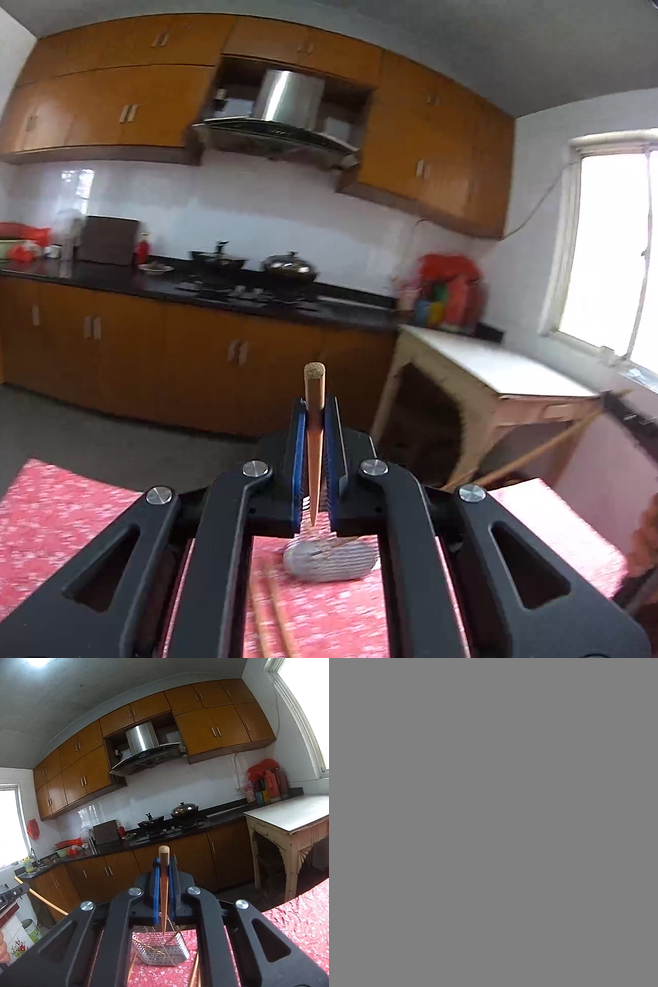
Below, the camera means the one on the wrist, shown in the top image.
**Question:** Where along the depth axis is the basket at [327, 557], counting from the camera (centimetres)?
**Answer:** 37.8 cm

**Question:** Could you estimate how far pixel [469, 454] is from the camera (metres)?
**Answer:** 0.888 m

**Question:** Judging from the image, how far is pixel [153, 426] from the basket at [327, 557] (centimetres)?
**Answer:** 142.4 cm

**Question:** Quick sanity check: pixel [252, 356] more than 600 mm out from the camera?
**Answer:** yes

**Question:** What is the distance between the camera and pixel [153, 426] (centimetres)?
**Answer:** 143.0 cm

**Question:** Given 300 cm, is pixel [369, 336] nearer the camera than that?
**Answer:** yes

